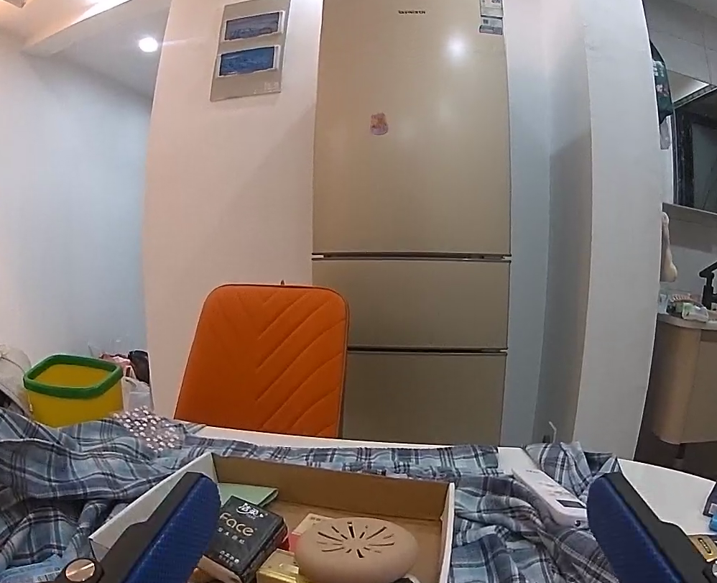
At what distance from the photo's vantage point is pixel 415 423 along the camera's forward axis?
1.151m

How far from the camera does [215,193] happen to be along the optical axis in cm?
172.6

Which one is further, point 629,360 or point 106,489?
point 629,360

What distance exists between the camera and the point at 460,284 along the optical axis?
3.638ft

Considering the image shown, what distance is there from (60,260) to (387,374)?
2.578m

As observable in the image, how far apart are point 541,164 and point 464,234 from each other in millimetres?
706

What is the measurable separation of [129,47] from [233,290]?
2.549 meters

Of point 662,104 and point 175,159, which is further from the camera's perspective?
point 175,159

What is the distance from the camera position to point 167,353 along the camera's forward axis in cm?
182.2

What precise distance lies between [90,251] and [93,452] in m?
2.982

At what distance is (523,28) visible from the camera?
4.924 feet

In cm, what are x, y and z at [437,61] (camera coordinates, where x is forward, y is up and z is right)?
(107.4, 63.3, 19.5)

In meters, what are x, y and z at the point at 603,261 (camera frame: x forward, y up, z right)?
(1.112, 0.102, 0.688)

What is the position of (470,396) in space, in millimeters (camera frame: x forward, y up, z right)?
(1124, -277, 298)

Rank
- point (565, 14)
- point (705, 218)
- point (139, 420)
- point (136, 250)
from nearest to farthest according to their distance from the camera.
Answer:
point (139, 420) < point (565, 14) < point (705, 218) < point (136, 250)

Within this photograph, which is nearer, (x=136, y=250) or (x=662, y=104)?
(x=662, y=104)

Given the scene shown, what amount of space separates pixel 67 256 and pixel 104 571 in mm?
3227

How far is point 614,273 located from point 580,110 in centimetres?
52.4

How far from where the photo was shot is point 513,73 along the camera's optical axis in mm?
1525

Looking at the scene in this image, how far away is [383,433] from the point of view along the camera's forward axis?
1.168 metres

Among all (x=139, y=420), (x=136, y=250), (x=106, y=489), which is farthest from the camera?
(x=136, y=250)

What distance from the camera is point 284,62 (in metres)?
1.641

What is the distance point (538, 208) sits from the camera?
1.560 metres
